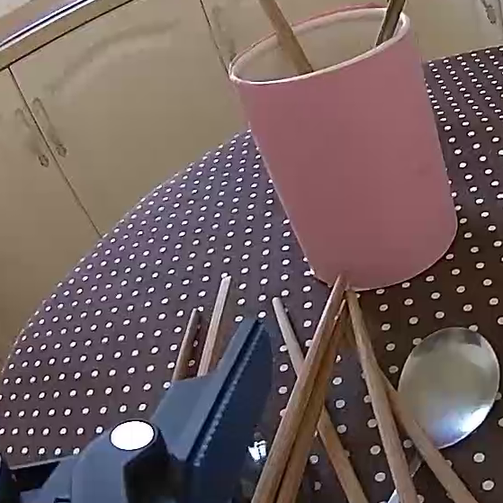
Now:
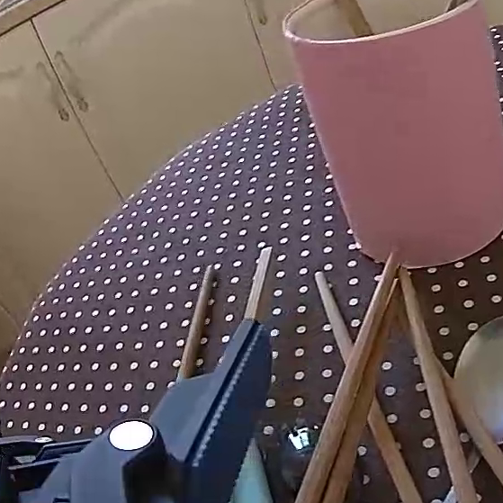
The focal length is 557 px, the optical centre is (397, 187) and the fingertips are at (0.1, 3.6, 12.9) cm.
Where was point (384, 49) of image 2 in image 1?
[321, 86]
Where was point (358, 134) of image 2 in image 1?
[302, 167]
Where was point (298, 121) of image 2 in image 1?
[258, 158]
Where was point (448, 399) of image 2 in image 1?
[391, 410]
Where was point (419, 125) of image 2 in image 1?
[353, 155]
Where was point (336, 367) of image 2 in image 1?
[291, 384]
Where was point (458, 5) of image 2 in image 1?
[384, 40]
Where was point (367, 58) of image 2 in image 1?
[306, 95]
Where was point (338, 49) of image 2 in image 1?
[278, 88]
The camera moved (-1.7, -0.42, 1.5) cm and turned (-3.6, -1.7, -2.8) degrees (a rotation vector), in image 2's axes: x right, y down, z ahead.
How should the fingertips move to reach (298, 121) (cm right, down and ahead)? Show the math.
In image 1: (258, 158)
Lens distortion: small
With the camera's turn undone = (258, 158) rotated by (3.6, 1.7, 2.8) degrees = (277, 117)
Disparity in x = 277 - 298 = -21 px
Pixels from centre = 277 - 397 = -120 px
Depth = (focal length × move right - pixels from centre × move ahead) / disparity = (557 × (-1.7) - (-120) × 1.5) / (-21) = (-946.9 - (-180)) / (-21) = -766.9 / (-21) = 36.5 cm
Right of the camera = (x - centre x) × depth / focal length = (298 - 397) × 36.5 / 557 = -6.5 cm
Down from the camera = (y - centre y) × depth / focal length = (121 - 187) × 36.5 / 557 = -4.3 cm
Offset = (right, down, depth) - fingertips = (-6.5, -4.3, 36.5) - (0.1, 3.6, 12.9) = (-6.6, -7.9, 23.6) cm
Between the fingers? no
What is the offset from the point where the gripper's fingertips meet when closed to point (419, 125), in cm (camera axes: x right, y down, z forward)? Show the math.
In image 1: (353, 155)
Lens distortion: small
With the camera's turn undone = (353, 155) rotated by (3.6, 1.7, 2.8) degrees = (372, 118)
Disparity in x = 372 - 419 = -47 px
Pixels from centre = 372 - 397 = -25 px
Depth = (focal length × move right - pixels from centre × move ahead) / disparity = (557 × (-1.7) - (-25) × 1.5) / (-47) = (-946.9 - (-37.5)) / (-47) = -909.4 / (-47) = 19.3 cm
Right of the camera = (x - centre x) × depth / focal length = (419 - 397) × 19.3 / 557 = 0.8 cm
Down from the camera = (y - centre y) × depth / focal length = (125 - 187) × 19.3 / 557 = -2.1 cm
Offset = (right, down, depth) - fingertips = (0.8, -2.1, 19.3) - (0.1, 3.6, 12.9) = (0.7, -5.7, 6.4) cm
Between the fingers? no
